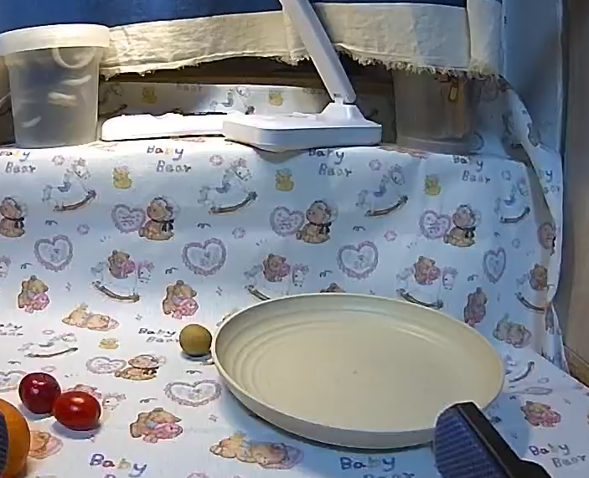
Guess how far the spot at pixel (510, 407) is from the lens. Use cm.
Approximately 33.2 centimeters
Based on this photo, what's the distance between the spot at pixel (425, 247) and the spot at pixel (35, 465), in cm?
Approximately 34.9 centimeters
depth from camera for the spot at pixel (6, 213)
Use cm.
Approximately 39.5 centimeters
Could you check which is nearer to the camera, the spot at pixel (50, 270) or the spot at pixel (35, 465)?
The spot at pixel (35, 465)
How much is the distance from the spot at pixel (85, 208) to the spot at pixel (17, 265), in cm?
Approximately 8.7 centimeters
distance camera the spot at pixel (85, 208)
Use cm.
Approximately 40.4 centimeters
